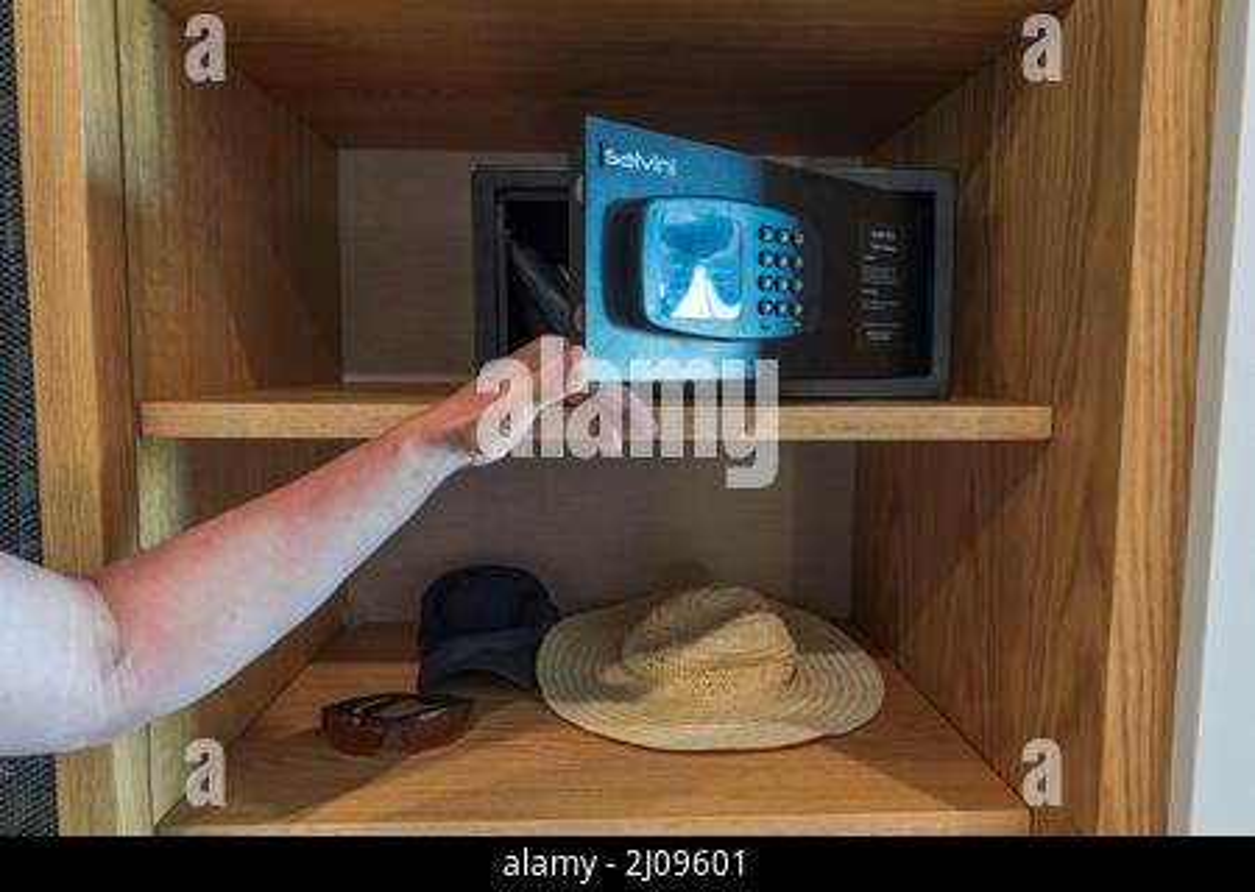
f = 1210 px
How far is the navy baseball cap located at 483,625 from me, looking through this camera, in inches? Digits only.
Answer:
57.2
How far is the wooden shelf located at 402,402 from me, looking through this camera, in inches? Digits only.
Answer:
40.3
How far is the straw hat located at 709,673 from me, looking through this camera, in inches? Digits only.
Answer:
49.6
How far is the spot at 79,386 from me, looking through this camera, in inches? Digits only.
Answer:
37.3
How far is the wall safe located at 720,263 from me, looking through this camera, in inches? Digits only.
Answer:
40.3
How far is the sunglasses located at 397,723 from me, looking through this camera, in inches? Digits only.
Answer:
46.3
